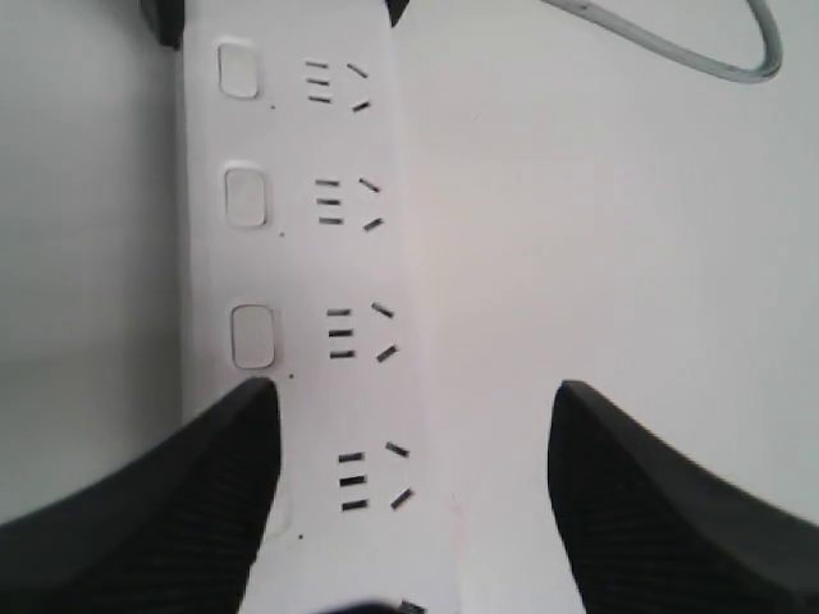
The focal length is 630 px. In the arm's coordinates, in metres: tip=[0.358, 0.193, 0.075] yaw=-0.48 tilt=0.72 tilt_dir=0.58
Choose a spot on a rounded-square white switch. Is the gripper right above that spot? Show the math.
Rounded-square white switch: pixel (251, 320)
Where the gripper would land: (325, 453)
Offset right in the picture ≈ -0.022 m
Offset up in the picture ≈ 0.035 m
Picture right, in the arm's axes = (cos(yaw), sin(yaw)) = (cos(-0.48), sin(-0.48)) = (0.887, -0.462)
Picture up, in the arm's axes = (-sin(yaw), cos(yaw)) = (0.462, 0.887)
Move = offset right · picture right + offset up · picture up = -0.022 · (0.887, -0.462) + 0.035 · (0.462, 0.887) = (-0.003, 0.041) m
New position = tip + move = (0.358, 0.193) + (-0.003, 0.041) = (0.355, 0.234) m
Distance to move = √((-0.003)² + 0.041²) = 0.041 m
Lined up (within 0.02 m)? 0.041 ≥ 0.02, so no
